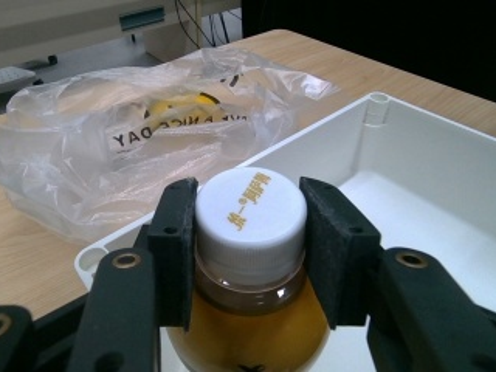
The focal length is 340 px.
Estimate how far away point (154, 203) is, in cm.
21.1
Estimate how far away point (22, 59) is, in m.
1.291
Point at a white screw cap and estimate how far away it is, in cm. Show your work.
Pixel: (250, 213)
Edge pixels: (197, 227), (304, 227)
Size in the image = 304 - 197 = 107 px
Actual size: about 2.7 cm
Depth = focal length * actual size / size in the image = 340 * 2.7 / 107 = 8.6 cm
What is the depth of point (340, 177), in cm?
32.4
